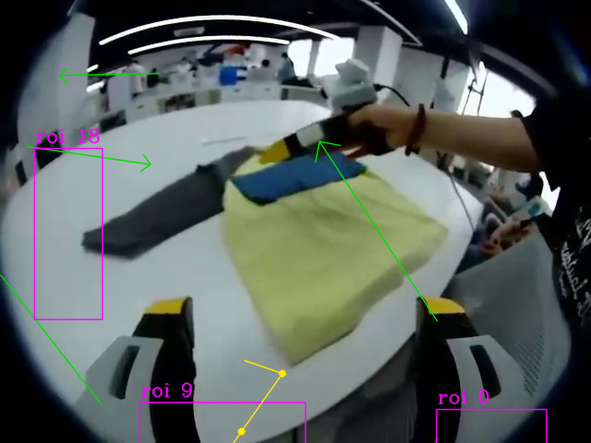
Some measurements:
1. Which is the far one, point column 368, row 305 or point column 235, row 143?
Point column 235, row 143
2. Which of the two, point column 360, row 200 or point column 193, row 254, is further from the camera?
Point column 360, row 200
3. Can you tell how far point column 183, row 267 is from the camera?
0.192 m
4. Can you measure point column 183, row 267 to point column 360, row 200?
0.298 m
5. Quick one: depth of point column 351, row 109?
0.213 m
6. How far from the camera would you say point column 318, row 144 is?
0.230 m
